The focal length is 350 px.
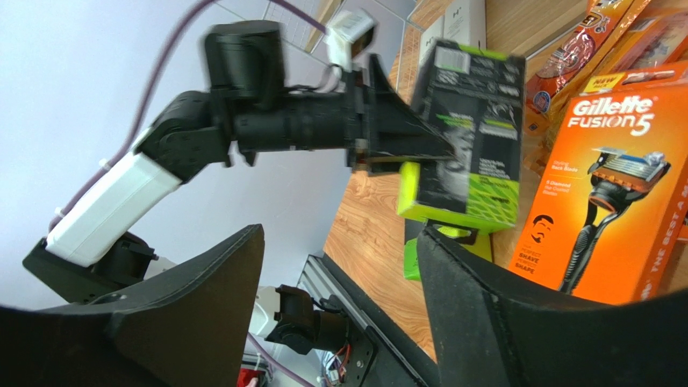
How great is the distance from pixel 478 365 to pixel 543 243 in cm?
25.8

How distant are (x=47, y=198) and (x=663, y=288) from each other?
931 millimetres

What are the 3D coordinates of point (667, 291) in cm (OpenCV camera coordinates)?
(23.6, 7.1, 24.7)

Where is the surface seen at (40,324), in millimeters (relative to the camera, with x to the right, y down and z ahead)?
(-39, 17, 45)

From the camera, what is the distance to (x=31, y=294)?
0.71m

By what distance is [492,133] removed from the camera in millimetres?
330

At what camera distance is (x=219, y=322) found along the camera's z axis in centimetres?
9.9

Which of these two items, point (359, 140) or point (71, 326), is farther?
point (359, 140)

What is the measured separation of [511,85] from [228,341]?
1.146ft

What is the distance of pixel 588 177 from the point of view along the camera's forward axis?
280 millimetres

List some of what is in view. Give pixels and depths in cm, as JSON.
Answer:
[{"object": "orange box", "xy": [614, 185], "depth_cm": 26.1}]

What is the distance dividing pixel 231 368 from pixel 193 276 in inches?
1.55

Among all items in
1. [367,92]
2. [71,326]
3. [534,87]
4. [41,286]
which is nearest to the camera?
[71,326]

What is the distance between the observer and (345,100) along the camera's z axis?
32.1cm

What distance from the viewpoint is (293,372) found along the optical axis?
2.355 feet

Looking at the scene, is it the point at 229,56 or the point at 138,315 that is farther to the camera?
the point at 229,56

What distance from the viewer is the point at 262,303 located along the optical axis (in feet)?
1.69

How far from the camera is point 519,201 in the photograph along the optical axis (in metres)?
0.39
